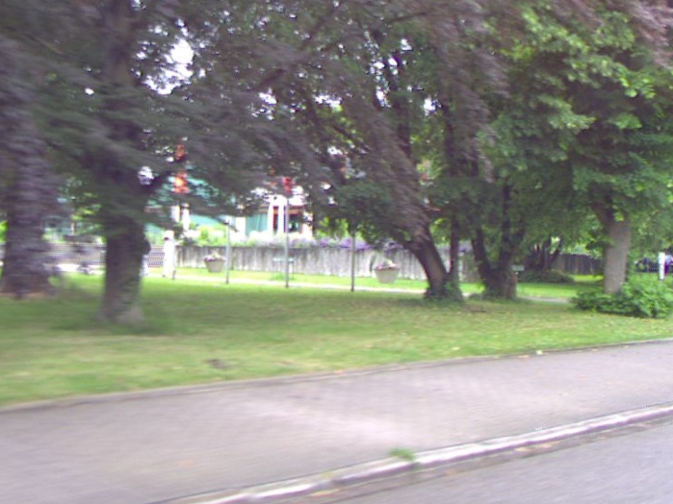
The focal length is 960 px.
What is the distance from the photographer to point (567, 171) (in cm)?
2668

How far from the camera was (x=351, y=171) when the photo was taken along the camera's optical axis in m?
24.9

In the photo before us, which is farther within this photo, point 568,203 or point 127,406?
point 568,203

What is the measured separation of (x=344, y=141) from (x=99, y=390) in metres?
18.9

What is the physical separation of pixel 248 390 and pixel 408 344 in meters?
4.27

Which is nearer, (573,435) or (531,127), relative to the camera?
(573,435)

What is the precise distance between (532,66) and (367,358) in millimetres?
11261

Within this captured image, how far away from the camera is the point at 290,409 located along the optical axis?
905 cm

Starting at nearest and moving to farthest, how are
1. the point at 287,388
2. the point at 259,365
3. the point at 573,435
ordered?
the point at 573,435, the point at 287,388, the point at 259,365

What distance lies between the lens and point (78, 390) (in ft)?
28.5

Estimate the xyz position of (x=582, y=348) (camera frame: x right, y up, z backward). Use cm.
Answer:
(375, -147, -1618)

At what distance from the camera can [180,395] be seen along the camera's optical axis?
30.4ft

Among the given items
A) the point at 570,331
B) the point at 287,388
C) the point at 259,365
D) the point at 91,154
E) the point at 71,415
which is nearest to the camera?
the point at 71,415

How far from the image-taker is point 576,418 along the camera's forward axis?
9.99 m

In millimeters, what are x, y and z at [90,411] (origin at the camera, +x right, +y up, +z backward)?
(-2150, -1353, -8158)

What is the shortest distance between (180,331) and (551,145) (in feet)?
35.4

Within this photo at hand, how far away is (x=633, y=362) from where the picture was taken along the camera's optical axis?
14784mm

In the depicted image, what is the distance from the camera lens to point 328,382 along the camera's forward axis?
10.9 m

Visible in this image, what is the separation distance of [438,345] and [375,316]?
5598mm

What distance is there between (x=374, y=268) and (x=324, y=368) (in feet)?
120

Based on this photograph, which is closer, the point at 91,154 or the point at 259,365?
the point at 259,365

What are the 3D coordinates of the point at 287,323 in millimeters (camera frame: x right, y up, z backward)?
(-871, -1197, -16667)

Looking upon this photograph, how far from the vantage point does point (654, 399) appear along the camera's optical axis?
11542 mm
